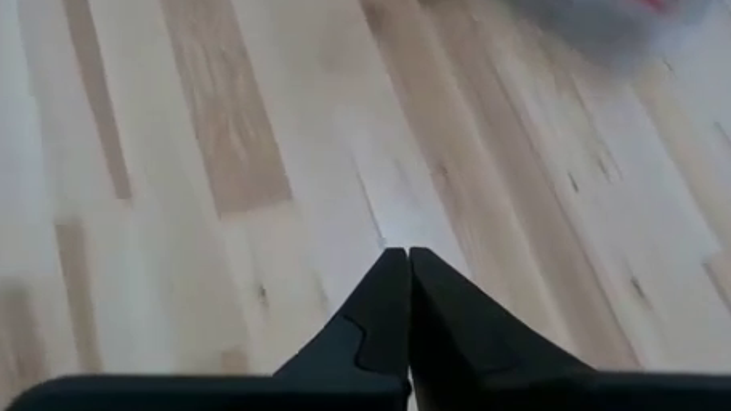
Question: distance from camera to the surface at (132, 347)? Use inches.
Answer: 10.8 in

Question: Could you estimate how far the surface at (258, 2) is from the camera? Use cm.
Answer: 35.8 cm

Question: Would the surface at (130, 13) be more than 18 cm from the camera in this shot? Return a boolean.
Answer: true

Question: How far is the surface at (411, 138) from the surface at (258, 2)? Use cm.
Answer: 14.4 cm

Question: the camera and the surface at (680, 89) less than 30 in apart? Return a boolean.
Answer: true

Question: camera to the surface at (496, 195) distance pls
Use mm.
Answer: 338 mm

